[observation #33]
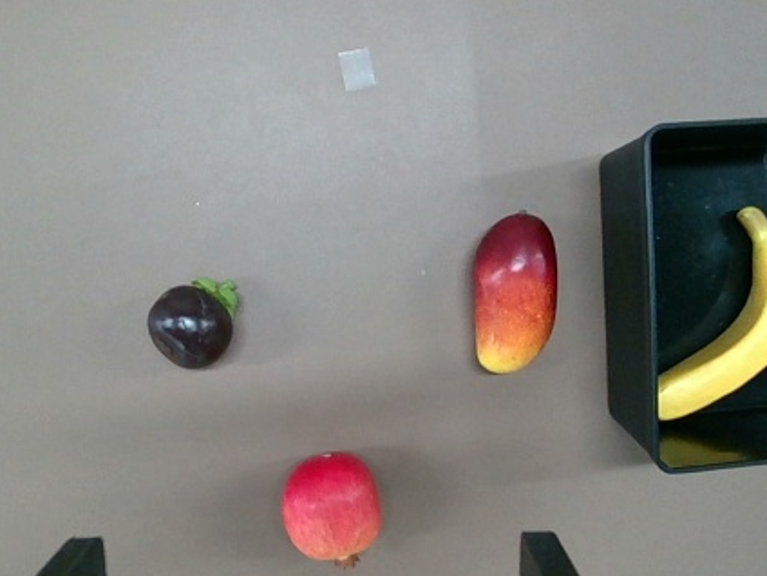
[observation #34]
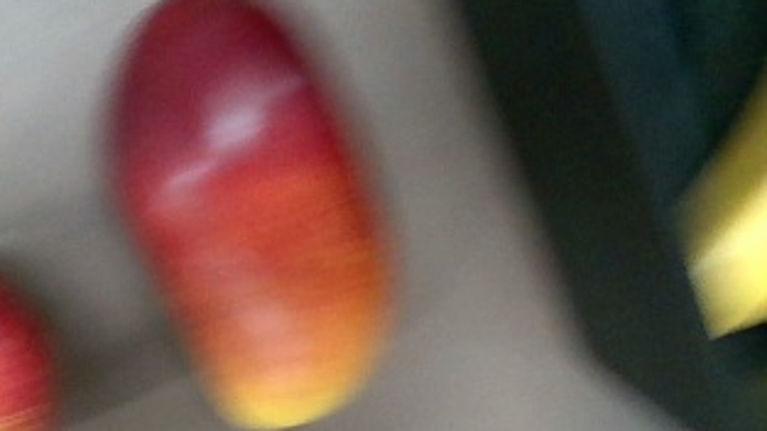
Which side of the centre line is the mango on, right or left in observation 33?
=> right
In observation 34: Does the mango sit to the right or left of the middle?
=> left
